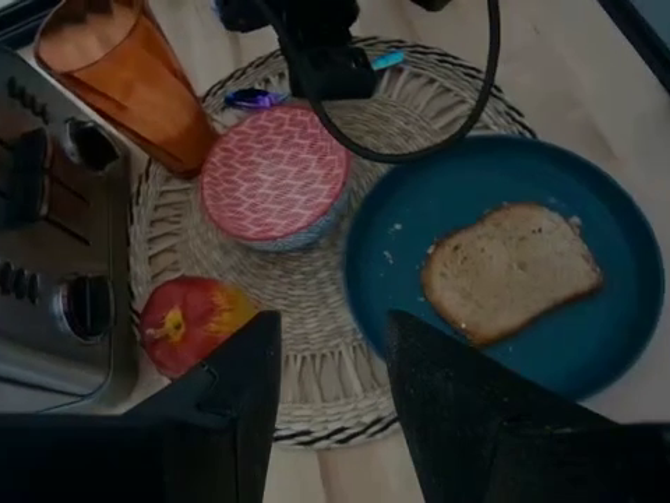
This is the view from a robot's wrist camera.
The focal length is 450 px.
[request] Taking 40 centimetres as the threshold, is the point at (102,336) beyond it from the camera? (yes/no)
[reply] no
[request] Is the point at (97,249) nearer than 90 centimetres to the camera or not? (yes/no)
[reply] yes
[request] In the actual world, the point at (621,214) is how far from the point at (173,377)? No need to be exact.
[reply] Approximately 32 centimetres.
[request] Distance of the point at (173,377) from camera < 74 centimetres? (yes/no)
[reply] yes
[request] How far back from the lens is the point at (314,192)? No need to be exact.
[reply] 33 centimetres, roughly.
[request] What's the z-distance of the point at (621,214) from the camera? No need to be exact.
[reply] The point at (621,214) sits about 31 centimetres away.
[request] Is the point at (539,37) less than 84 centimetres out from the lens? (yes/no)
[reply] yes
